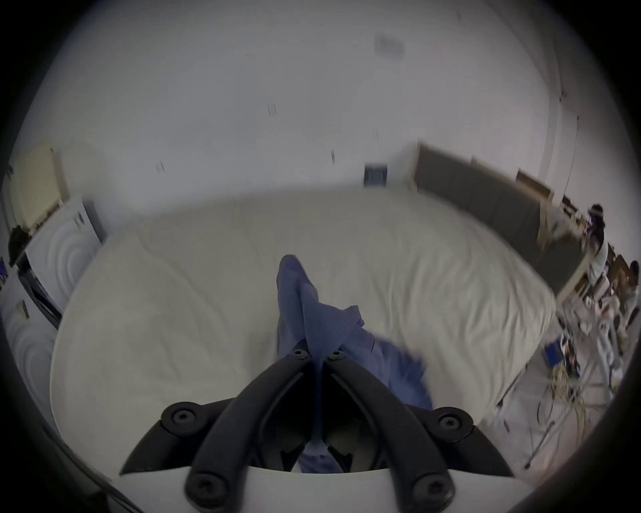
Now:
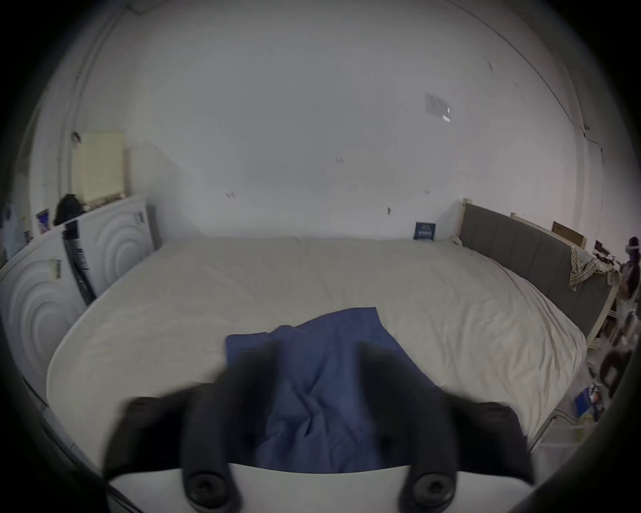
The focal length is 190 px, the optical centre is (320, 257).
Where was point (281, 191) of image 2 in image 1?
[211, 150]
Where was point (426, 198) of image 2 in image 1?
[375, 140]
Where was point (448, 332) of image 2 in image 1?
[394, 292]
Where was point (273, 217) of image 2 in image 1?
[206, 180]
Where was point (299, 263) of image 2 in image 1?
[231, 227]
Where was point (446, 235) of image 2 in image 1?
[399, 176]
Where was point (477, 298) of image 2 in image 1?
[430, 249]
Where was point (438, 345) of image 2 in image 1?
[381, 309]
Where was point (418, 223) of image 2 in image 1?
[367, 166]
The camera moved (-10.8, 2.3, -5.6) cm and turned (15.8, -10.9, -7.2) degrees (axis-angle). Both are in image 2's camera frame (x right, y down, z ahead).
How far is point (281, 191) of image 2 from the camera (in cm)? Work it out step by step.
Match in image 1: (211, 150)
Lens distortion: too large to triangulate
Depth by eye ≈ 103.4 cm
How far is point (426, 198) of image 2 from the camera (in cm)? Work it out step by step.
Match in image 1: (375, 140)
Lens distortion: too large to triangulate
Depth by eye ≈ 111.0 cm
